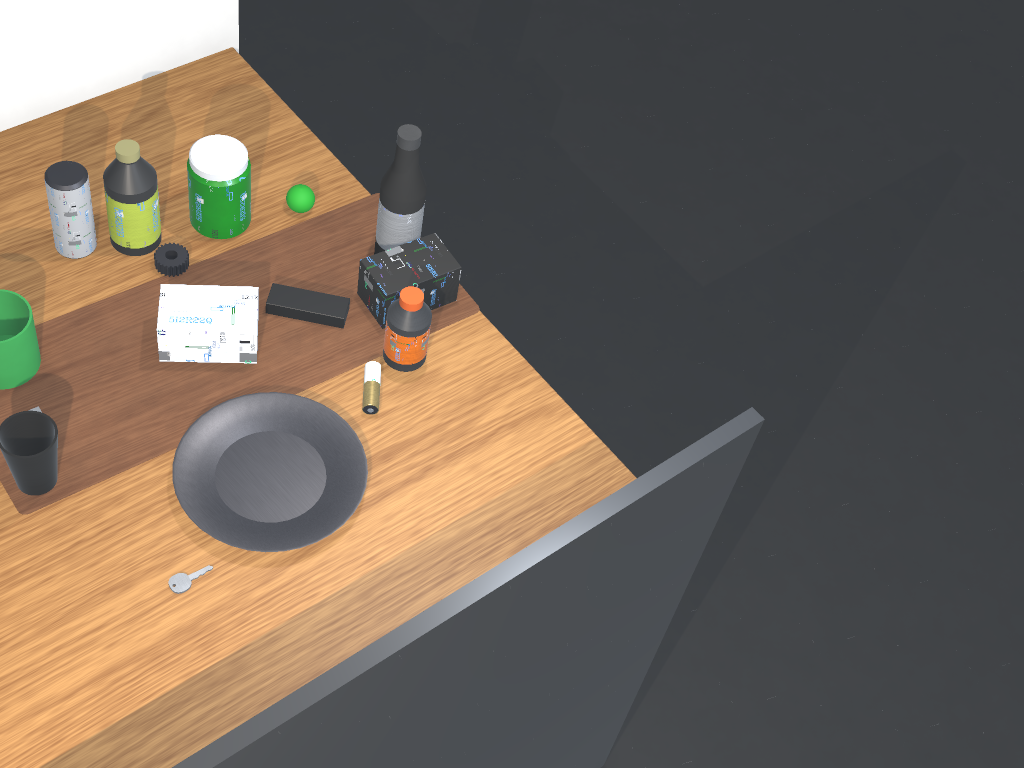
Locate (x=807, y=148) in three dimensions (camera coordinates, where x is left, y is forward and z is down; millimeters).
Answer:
(-672, 3282, -536)

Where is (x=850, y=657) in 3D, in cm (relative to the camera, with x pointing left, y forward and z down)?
(-58.2, 248.3, 47.1)

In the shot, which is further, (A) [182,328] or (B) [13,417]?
(A) [182,328]

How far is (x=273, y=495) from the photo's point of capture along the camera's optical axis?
1.718 m

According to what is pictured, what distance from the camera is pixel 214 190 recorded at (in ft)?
6.165

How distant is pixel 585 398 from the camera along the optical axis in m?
2.750

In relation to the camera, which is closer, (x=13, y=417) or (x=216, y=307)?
(x=13, y=417)

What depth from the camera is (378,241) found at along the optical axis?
6.350 ft

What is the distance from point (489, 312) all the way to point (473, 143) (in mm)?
482

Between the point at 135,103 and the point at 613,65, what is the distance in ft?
5.017

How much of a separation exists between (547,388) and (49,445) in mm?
622

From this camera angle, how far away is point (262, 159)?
206.4cm

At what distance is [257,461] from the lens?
68.65 inches

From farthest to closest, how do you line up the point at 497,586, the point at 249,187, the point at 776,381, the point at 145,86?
the point at 776,381, the point at 145,86, the point at 249,187, the point at 497,586

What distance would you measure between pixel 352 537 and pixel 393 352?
0.263m

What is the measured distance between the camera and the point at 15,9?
6.228ft

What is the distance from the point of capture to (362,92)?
3190mm
